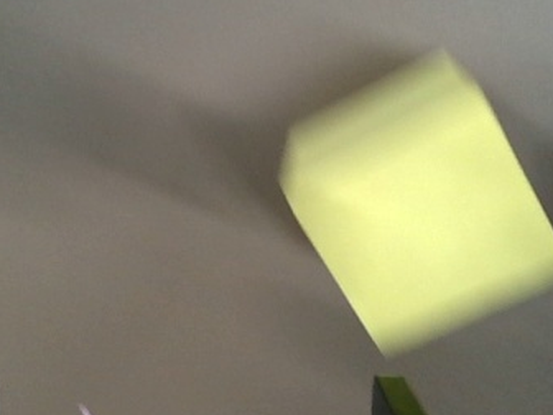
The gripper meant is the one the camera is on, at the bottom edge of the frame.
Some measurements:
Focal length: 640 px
> how far r the fingers from the yellow block seen at (428,200)
Around 8.9 cm.
